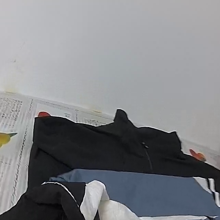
From the lens, the jacket located at x=150, y=192 is about 374 mm away.
The depth at the spot at x=91, y=36 is 525 mm.
The spot at x=195, y=6 has a depth from the camera of 533 mm.
